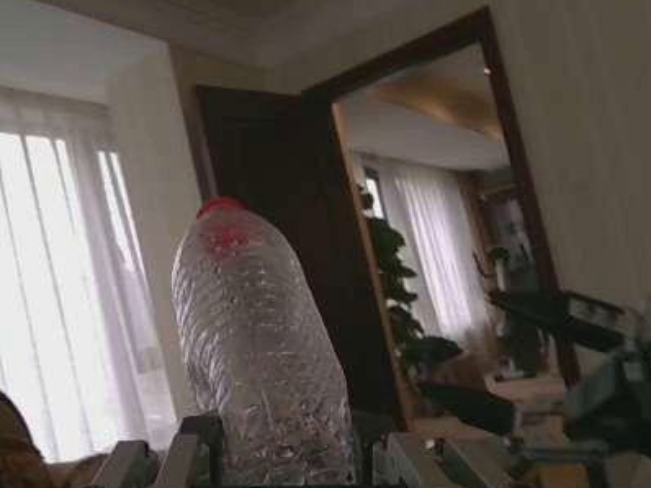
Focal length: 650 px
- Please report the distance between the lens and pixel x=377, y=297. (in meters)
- 3.010 m.
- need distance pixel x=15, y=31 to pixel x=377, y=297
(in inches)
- 72.8 in.
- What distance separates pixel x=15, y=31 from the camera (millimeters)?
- 2253 mm.
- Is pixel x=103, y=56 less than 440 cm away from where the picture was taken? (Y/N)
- Y.
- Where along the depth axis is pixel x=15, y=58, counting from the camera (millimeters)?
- 2455 mm.
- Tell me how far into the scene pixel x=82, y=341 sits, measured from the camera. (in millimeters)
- 2927 mm.
